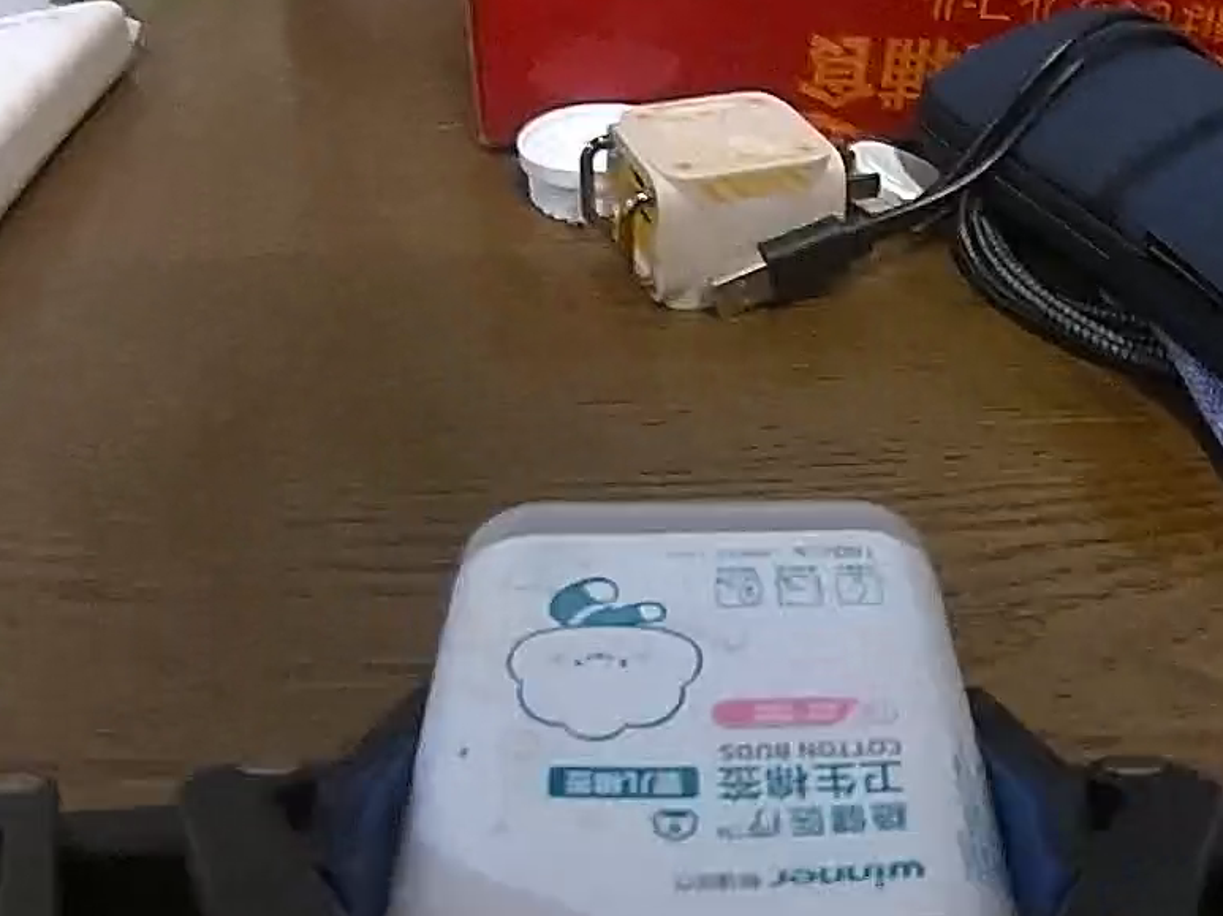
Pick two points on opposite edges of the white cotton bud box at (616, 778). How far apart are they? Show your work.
Real span ≈ 5.7 cm
Edge pixels: (409, 778), (990, 780)
Span in the image = sqrt((990 - 409)^2 + (780 - 778)^2) = 581 px
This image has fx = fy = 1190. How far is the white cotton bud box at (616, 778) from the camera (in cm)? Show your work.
Distance = focal length * real span / span in the image = 1190 * 5.7 / 581 = 11.7 cm
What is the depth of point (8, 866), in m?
0.08
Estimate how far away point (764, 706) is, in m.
0.12
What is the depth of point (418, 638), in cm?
18.3
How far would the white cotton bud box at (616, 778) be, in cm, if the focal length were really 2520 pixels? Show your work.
Distance = focal length * real span / span in the image = 2520 * 5.7 / 581 = 24.7 cm
